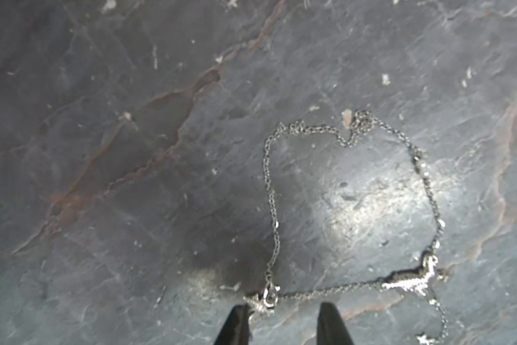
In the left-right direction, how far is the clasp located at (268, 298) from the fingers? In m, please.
left: 0.005
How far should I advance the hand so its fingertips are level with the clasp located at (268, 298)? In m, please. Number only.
0.023
